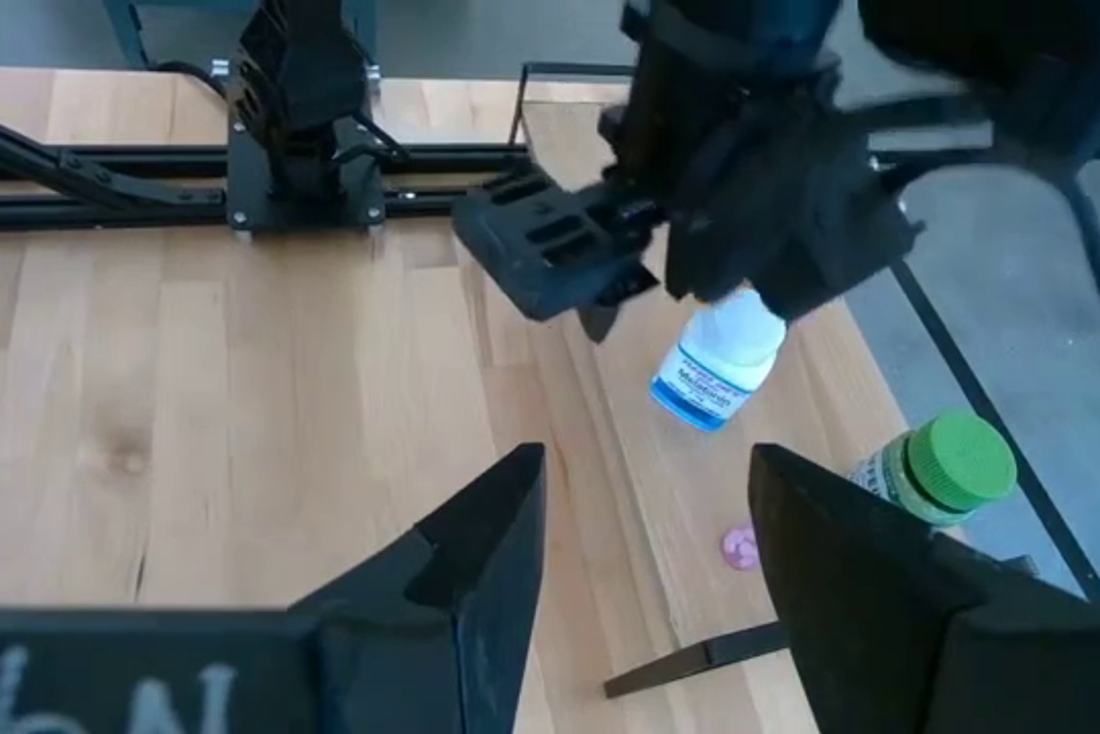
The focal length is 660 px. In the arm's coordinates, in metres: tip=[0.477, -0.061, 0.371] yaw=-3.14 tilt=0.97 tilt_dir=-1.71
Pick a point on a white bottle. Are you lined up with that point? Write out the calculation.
White bottle: at (718, 363)
Going straight down, the gripper lands at: (476, 717)
Offset right in the picture ≈ 0.094 m
Offset up in the picture ≈ 0.142 m
Picture right, in the arm's axes = (cos(yaw), sin(yaw)) = (cos(-3.14), sin(-3.14)) = (-1.000, -0.002)
Picture up, in the arm's axes = (-sin(yaw), cos(yaw)) = (0.002, -1.000)
Move = offset right * picture right + offset up * picture up = 0.094 * (-1.000, -0.002) + 0.142 * (0.002, -1.000) = (-0.094, -0.142) m
Goal = tip + move = (0.477, -0.061) + (-0.094, -0.142) = (0.383, -0.203) m
Distance to move = sqrt((-0.094)^2 + (-0.142)^2) = 0.170 m
Lined up (within 0.02 m)? 0.170 >= 0.02, so no
